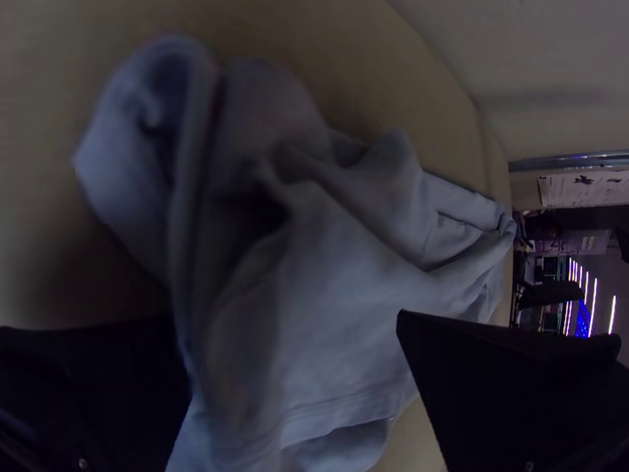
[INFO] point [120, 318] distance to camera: 3.4 in
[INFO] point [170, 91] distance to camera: 3.7 in
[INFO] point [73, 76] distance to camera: 2.6 in
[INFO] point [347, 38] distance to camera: 6.9 in
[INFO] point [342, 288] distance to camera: 4.8 in
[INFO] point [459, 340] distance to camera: 2.6 in
